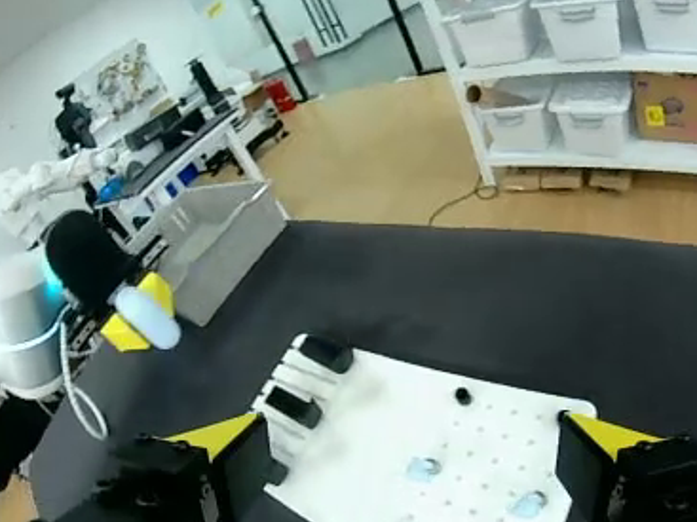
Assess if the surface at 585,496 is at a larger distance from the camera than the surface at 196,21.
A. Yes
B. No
B.
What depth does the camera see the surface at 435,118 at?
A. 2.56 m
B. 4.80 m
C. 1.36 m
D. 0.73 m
A.
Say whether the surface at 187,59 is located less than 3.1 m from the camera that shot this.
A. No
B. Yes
A.
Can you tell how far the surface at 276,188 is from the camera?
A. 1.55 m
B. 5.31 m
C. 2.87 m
C.
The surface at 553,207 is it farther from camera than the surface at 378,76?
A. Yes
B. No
B.
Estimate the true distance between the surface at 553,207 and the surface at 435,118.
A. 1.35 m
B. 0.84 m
A.
